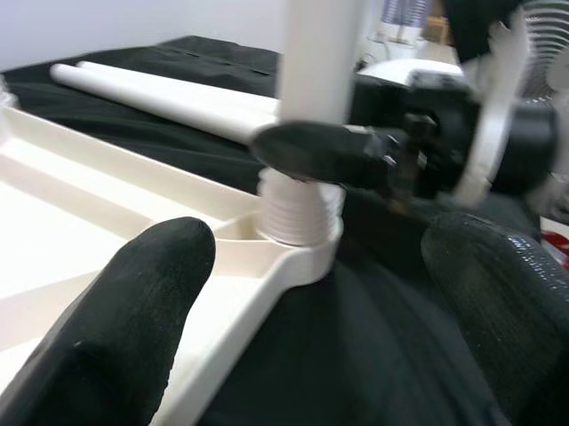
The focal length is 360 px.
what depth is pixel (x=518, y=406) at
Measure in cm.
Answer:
roughly 6.4 centimetres
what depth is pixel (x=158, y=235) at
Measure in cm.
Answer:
roughly 8.0 centimetres
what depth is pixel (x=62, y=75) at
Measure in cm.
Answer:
roughly 37.1 centimetres
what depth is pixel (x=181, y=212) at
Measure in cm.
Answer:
roughly 23.9 centimetres
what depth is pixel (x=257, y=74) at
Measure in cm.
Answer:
roughly 47.6 centimetres
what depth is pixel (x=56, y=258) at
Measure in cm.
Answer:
roughly 19.0 centimetres
